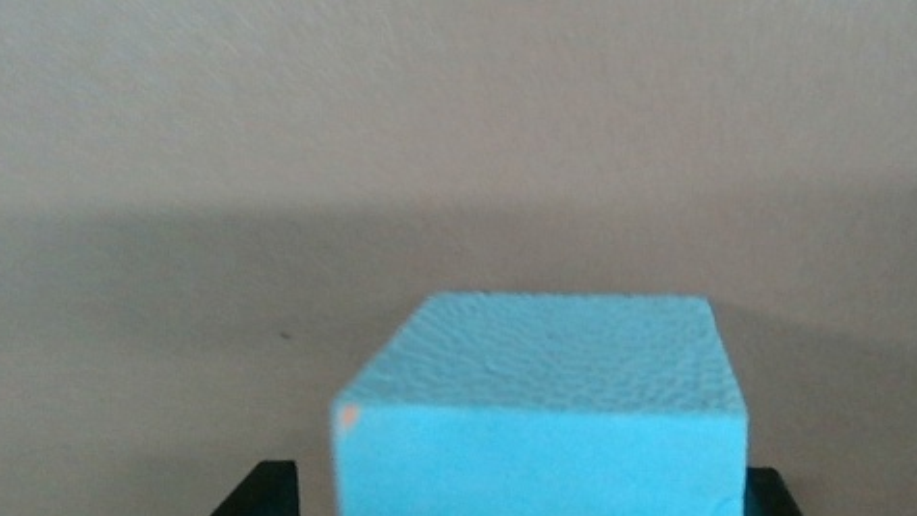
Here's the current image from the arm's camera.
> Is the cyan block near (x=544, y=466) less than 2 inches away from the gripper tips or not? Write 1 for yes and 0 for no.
0
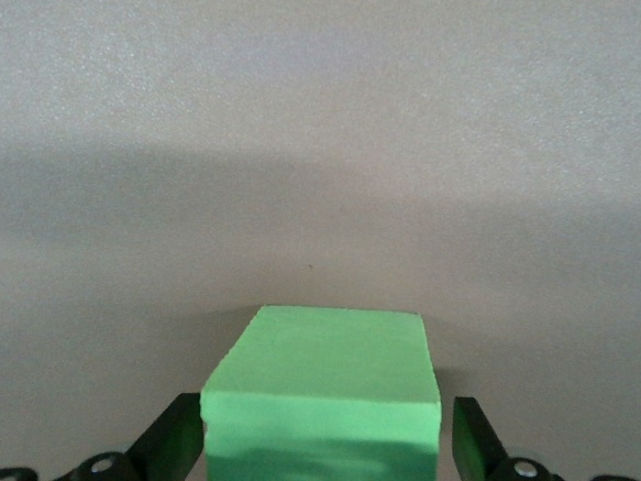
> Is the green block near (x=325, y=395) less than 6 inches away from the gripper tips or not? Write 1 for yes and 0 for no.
1
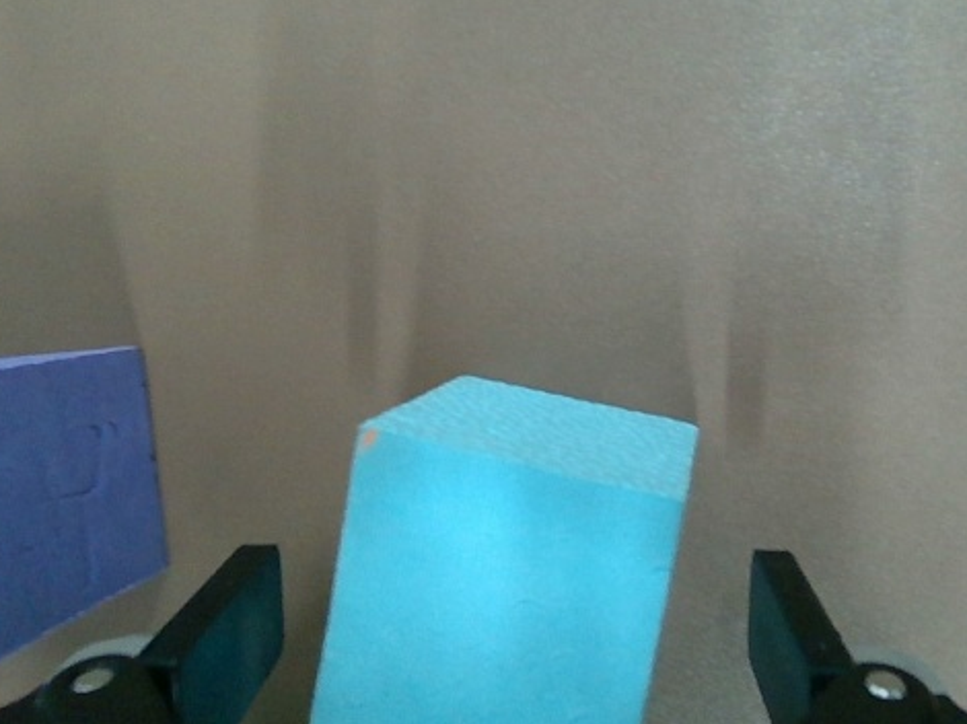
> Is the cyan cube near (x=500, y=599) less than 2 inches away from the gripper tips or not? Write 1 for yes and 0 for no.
1
